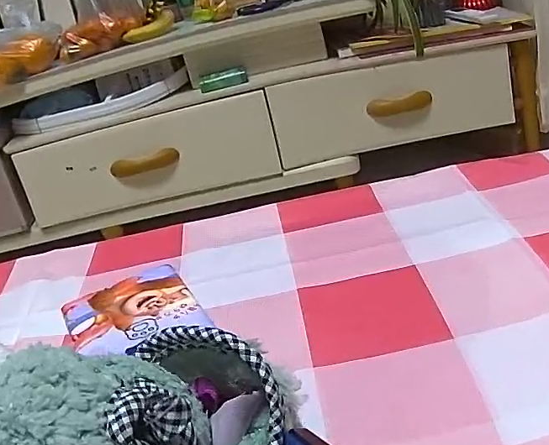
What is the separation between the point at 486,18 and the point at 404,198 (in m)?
1.03

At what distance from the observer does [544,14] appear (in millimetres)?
1195

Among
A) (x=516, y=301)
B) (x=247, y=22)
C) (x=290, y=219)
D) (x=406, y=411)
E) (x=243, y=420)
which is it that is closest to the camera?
(x=243, y=420)

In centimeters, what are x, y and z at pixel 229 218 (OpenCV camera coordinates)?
(-2.7, -0.2, 38.3)

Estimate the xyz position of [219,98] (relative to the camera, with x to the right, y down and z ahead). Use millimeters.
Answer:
(-97, -233, 1193)

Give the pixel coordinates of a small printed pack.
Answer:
[139,308]

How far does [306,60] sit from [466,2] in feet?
1.44

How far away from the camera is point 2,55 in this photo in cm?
110.5

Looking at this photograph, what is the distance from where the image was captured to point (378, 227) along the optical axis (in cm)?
33.9

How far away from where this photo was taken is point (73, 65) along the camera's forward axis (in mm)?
1143

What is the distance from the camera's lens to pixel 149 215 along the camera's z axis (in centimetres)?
126.1

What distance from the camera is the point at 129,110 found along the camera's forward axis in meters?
1.20

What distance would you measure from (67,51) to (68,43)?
0.072ft

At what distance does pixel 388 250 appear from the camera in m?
0.32

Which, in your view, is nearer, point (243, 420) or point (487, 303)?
point (243, 420)

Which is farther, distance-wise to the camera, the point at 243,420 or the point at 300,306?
the point at 300,306

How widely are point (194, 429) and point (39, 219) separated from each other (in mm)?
1206

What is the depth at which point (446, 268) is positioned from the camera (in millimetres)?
292
